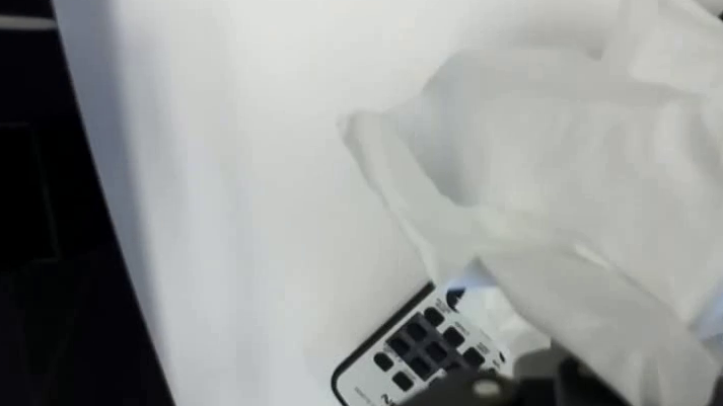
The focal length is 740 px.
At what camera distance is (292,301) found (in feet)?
0.98

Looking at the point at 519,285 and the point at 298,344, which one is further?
the point at 298,344

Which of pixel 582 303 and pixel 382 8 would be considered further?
pixel 382 8

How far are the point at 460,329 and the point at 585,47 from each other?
109 millimetres

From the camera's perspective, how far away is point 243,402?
1.025 feet

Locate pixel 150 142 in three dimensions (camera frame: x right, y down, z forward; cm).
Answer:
(-8.0, -2.3, 29.9)

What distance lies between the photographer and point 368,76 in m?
0.28

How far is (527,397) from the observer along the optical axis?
123 millimetres

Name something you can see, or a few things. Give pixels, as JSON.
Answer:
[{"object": "tissue", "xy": [608, 181]}]

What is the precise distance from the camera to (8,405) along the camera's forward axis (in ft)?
4.24

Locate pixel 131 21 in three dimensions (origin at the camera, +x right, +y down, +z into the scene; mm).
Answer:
(-83, -66, 292)

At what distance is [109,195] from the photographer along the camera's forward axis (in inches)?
12.12

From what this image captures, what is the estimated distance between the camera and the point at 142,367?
3.992ft

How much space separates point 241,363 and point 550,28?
7.02 inches

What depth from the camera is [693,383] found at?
114 millimetres

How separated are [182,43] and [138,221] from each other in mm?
72

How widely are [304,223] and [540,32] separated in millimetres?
113
